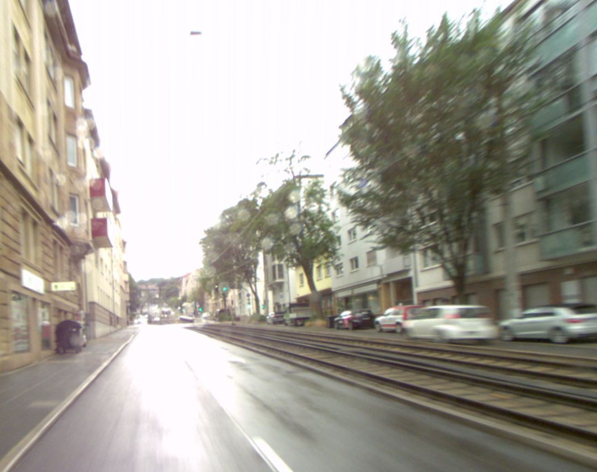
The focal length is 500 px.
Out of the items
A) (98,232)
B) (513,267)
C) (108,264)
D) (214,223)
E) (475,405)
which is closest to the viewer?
(475,405)

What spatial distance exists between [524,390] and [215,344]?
18940mm

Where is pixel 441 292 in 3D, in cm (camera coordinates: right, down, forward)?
(848, 395, 3665)

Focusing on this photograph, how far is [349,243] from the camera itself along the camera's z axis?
50274 mm

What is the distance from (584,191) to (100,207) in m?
28.7

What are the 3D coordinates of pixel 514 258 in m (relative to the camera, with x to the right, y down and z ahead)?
(8.71, 1.25, 25.93)

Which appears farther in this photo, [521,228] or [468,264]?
[521,228]

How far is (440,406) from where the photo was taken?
30.5 ft

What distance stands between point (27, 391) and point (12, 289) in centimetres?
476

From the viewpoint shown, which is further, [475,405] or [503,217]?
[503,217]

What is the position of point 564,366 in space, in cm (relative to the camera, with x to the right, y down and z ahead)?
(608, 333, 1441)

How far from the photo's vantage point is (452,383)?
11.9 meters

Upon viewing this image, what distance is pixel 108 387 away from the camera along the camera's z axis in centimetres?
1087

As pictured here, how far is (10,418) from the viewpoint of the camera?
6816 millimetres

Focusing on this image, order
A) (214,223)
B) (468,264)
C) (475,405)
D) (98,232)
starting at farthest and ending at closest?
(214,223) > (98,232) > (468,264) > (475,405)

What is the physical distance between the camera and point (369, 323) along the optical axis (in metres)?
37.5

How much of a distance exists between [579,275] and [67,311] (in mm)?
22999

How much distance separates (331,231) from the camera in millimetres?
44559

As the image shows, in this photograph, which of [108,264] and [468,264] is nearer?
[468,264]

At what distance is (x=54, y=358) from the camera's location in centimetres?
1742

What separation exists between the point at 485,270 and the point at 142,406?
1051 inches

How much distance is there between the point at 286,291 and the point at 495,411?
211 feet

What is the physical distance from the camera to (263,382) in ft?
40.6
